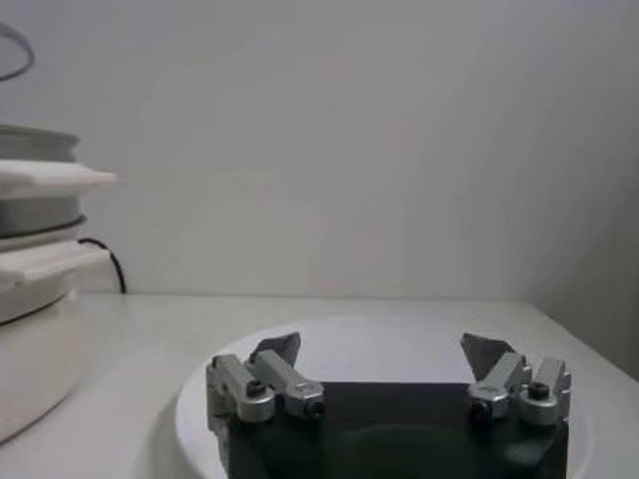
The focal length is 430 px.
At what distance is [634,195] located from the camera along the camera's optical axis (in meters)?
0.619

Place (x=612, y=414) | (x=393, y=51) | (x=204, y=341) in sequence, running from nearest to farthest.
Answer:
(x=612, y=414) → (x=204, y=341) → (x=393, y=51)

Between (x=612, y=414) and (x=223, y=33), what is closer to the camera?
(x=612, y=414)

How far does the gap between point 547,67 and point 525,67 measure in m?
0.033

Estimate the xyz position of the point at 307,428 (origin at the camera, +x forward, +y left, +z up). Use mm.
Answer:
(135, 3, -60)

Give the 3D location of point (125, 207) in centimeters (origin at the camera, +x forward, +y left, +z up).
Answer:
(67.7, 29.2, 4.8)

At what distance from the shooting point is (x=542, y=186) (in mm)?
627

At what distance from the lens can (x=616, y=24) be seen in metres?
0.574

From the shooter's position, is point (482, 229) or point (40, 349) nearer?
point (40, 349)

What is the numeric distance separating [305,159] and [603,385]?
18.60 inches

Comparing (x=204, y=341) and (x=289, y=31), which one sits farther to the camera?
(x=289, y=31)

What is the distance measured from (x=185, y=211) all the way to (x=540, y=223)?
0.551 m

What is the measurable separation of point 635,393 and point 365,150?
44.8cm

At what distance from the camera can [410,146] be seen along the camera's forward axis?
630 mm

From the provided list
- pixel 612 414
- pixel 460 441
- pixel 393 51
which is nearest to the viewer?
pixel 460 441

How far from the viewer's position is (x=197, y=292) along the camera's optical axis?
2.279ft

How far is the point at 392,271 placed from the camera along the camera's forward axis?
0.668 metres

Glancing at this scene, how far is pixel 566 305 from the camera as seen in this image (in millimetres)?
660

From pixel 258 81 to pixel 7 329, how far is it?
0.447 meters

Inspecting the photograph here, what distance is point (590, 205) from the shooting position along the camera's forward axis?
627 mm

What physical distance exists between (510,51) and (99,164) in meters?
0.630

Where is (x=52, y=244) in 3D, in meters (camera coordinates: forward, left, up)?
(0.342, 0.200, -0.003)

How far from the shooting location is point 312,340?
0.456m
